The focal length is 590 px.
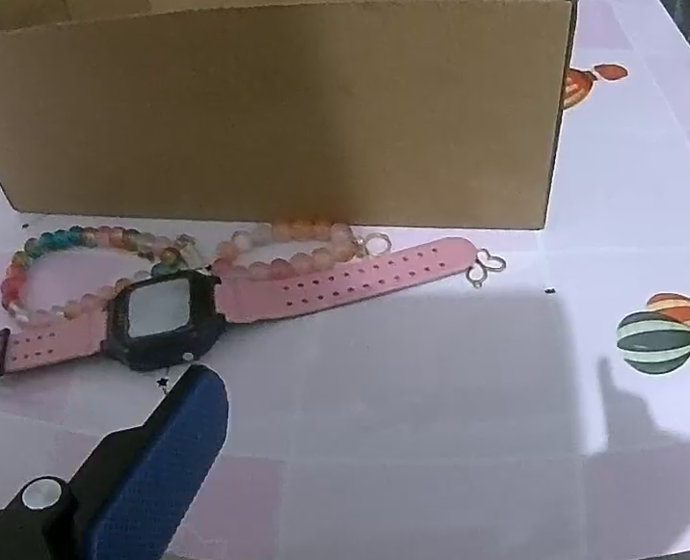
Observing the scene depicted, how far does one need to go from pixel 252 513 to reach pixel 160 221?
0.165 metres

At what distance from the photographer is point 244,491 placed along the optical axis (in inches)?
7.89

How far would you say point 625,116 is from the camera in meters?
0.321

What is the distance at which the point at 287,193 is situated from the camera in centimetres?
27.1

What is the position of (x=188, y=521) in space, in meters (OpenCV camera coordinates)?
(-0.058, 0.086, 0.194)

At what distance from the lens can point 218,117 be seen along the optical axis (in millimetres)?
243

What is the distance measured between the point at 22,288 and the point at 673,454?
306 millimetres

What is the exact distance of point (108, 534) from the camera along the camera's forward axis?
7.5cm

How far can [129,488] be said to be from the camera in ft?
0.271

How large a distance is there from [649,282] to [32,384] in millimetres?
277

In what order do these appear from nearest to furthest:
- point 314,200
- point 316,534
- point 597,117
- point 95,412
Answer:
point 316,534 → point 95,412 → point 314,200 → point 597,117

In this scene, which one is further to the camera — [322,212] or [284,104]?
[322,212]

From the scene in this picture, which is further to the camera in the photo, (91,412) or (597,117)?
(597,117)

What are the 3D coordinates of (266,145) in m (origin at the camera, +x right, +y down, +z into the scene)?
(-0.035, -0.057, 0.251)

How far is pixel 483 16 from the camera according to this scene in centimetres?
18.8

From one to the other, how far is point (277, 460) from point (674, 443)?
142 mm

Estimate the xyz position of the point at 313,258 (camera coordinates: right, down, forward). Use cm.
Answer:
(-1.4, -0.9, 26.7)

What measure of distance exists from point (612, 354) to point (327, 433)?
0.372 feet

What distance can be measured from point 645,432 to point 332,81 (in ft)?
0.579

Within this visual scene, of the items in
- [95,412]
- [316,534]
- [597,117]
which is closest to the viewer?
[316,534]

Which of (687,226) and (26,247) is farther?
(26,247)

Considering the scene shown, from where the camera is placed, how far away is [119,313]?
244mm

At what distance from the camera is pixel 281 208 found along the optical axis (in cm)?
28.0
